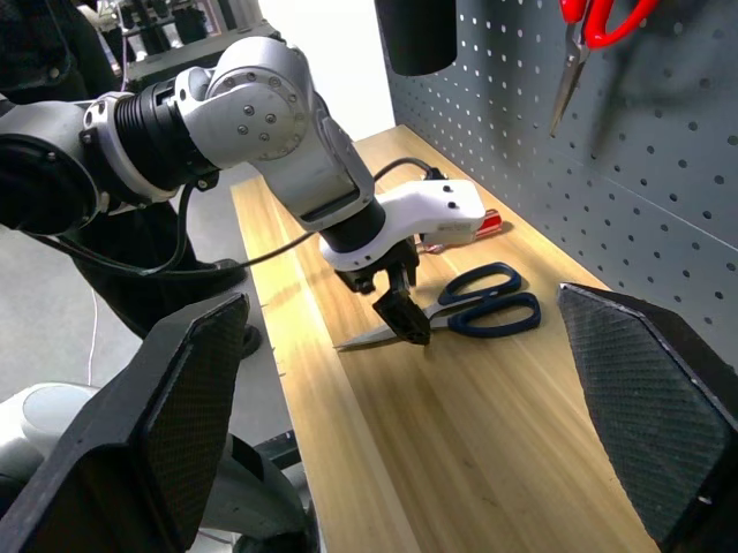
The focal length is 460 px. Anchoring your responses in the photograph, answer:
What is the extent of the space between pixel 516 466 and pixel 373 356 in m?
0.144

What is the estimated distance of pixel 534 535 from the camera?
0.858ft

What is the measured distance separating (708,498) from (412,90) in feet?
2.268

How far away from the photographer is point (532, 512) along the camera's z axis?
0.891 feet

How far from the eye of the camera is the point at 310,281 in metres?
0.485

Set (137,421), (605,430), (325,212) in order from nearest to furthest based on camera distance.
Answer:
(137,421)
(605,430)
(325,212)

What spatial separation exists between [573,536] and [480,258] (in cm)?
25.9

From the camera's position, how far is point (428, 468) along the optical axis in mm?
306

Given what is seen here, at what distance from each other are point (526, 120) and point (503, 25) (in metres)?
0.086

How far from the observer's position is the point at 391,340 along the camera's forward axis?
402 millimetres

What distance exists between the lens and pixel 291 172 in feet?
0.900

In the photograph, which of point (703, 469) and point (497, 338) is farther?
point (497, 338)

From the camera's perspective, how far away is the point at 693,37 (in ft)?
0.810

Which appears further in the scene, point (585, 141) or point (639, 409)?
point (585, 141)

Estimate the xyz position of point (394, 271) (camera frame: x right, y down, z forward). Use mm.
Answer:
(25, -2, 361)

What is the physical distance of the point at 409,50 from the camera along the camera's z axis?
1.293 feet

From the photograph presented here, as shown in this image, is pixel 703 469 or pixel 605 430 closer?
pixel 703 469

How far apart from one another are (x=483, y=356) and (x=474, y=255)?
12.9 centimetres

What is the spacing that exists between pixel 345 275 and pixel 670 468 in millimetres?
306

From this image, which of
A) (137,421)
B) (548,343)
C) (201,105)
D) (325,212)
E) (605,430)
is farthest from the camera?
(548,343)

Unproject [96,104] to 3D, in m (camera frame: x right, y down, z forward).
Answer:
(-0.154, -0.098, 0.261)

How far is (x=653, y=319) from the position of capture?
7.4 centimetres

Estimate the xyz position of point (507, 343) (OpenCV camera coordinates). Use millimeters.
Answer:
(118, 57, 371)
